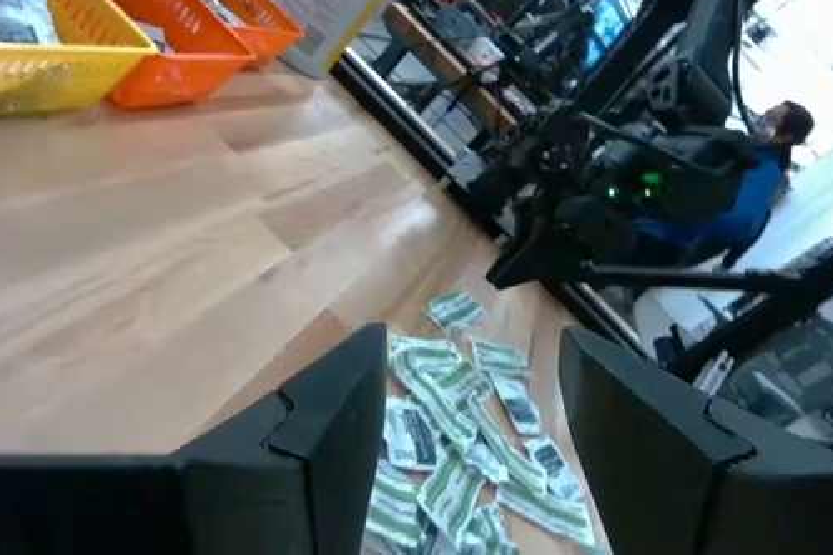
Measured along the approach axis, the fingertips are short of the orange tray at x=177, y=78 by 29.1 cm.
To line the gripper up with the orange tray at x=177, y=78, it should move 18.0 cm left and 4.7 cm up.
